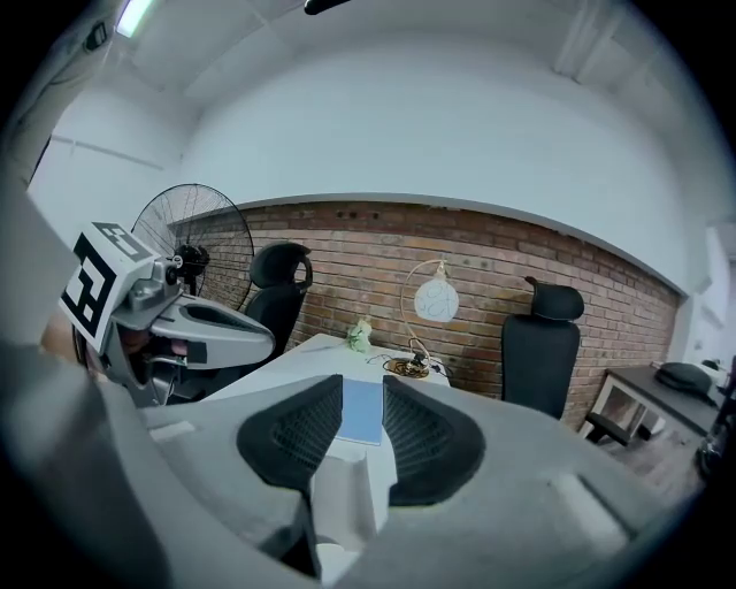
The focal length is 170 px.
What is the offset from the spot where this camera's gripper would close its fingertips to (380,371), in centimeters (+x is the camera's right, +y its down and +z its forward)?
(5.5, 22.2, 47.3)

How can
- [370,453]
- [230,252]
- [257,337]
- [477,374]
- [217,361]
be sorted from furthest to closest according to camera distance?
[230,252]
[477,374]
[370,453]
[257,337]
[217,361]

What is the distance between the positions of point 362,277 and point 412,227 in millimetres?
336

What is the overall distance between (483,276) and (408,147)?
66.0cm

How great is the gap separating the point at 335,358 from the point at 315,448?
59.3 cm

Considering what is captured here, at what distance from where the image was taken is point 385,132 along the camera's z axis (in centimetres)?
63.3

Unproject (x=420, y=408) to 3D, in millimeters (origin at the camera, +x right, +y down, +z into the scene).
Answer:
(26, 55, 72)

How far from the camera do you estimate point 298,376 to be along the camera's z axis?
0.479m

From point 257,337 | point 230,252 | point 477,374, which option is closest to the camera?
point 257,337

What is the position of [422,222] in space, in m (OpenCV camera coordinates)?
(0.260, -0.325, 0.755)

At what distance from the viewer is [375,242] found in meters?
0.818

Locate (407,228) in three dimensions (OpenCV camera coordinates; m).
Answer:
(0.192, -0.301, 0.774)

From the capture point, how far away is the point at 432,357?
30.24 inches

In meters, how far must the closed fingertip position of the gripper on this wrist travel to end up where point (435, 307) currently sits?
0.402

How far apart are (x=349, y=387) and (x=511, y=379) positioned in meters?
0.569

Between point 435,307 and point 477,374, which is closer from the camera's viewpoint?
point 435,307

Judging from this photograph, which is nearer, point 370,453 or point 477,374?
point 370,453

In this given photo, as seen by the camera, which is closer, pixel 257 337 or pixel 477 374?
pixel 257 337

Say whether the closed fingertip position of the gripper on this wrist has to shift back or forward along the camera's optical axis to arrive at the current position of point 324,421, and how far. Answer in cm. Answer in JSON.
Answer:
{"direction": "back", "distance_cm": 2.9}

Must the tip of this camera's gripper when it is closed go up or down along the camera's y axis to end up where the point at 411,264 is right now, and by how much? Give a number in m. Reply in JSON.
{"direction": "up", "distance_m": 0.186}

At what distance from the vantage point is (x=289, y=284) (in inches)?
21.57

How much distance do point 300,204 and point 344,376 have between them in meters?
0.932

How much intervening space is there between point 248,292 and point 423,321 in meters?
1.101

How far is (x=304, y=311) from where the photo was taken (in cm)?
94.1

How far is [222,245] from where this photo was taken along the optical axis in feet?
3.741

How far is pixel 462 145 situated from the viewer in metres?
0.555

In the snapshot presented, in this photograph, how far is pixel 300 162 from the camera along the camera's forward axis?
2.473 ft
